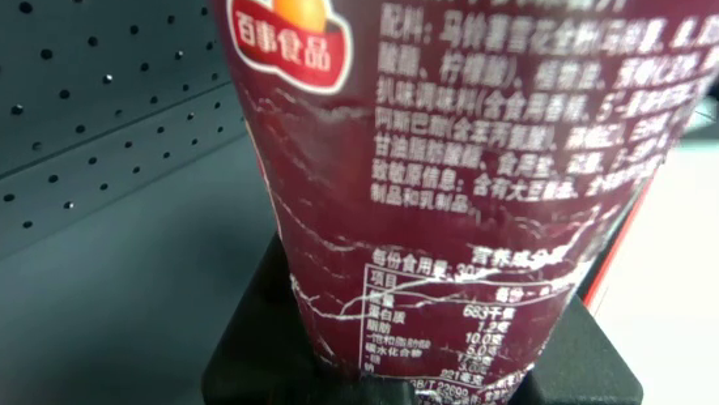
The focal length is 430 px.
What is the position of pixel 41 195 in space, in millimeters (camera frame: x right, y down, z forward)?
(-199, -5, 267)

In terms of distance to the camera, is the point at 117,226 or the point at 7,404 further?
the point at 117,226

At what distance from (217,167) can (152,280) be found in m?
0.112

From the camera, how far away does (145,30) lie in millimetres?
264

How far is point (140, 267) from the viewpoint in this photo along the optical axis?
28.1 cm

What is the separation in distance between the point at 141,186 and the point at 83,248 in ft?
0.207

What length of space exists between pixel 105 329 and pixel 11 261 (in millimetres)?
82

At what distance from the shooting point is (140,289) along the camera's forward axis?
0.886ft

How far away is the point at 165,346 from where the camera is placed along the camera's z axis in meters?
0.248

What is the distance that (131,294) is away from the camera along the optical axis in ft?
0.876

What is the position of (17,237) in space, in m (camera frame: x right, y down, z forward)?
(-0.215, 0.022, 0.269)

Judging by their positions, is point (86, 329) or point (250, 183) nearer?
point (86, 329)

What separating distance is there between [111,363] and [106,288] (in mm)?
51

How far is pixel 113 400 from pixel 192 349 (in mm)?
45

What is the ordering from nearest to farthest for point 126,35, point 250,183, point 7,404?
point 7,404 < point 126,35 < point 250,183

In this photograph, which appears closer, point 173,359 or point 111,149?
point 173,359

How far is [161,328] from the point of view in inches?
10.04

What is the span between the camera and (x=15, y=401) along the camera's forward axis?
217 mm

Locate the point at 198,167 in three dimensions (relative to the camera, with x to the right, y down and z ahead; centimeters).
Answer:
(-13.1, -2.9, 35.0)

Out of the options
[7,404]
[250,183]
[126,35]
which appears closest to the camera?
[7,404]

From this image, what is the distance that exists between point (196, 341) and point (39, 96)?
0.539 ft

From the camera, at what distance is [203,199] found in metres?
0.328

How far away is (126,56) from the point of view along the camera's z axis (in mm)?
263
